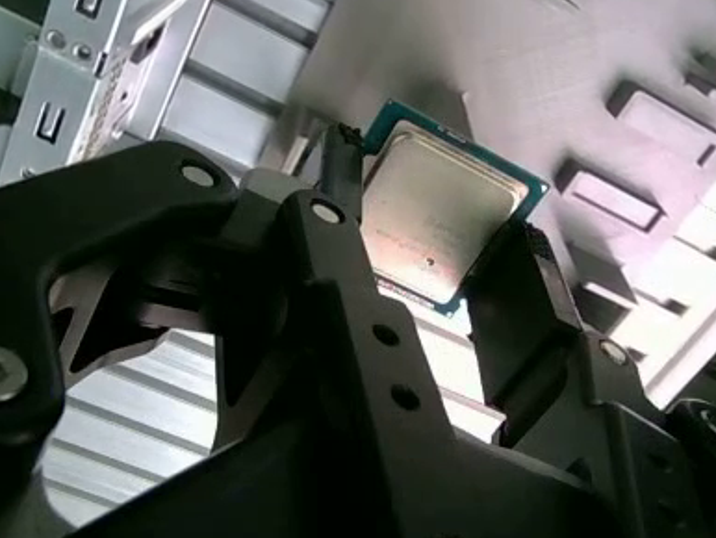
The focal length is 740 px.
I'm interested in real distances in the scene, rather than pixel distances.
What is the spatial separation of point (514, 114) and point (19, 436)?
1.098ft

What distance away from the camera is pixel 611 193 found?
1.240 ft

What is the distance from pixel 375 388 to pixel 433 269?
8.1cm

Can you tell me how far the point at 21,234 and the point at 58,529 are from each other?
0.033 m

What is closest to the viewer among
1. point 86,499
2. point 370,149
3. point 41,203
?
point 41,203

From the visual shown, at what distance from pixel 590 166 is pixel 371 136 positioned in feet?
0.866

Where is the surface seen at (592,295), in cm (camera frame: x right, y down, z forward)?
(12.8, 1.5, 40.0)

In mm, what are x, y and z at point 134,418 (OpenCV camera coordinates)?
(-146, 98, 485)

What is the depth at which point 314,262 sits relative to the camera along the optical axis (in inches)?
3.84

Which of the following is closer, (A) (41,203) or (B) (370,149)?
(A) (41,203)

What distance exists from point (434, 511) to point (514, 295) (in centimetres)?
8.0

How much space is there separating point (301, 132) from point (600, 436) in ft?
0.922

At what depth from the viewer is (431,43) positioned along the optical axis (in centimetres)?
35.0

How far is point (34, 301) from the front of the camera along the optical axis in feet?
0.248

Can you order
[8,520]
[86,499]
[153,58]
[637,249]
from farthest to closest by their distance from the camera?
[86,499] > [637,249] > [153,58] > [8,520]

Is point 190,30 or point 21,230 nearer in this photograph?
point 21,230

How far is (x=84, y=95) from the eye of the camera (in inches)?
7.65

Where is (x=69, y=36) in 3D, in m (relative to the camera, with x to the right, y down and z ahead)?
(-0.073, -0.059, 0.186)

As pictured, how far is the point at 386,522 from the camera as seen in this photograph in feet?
0.213

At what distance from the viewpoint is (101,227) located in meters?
0.090

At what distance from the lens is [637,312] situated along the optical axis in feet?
1.432

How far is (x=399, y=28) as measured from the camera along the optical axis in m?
0.347
